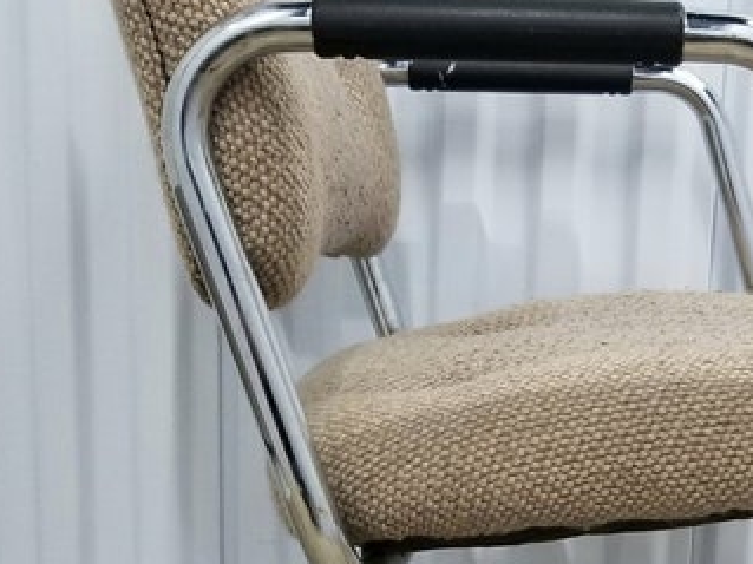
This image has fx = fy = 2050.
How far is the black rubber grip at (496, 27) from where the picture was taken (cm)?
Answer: 114.8cm.
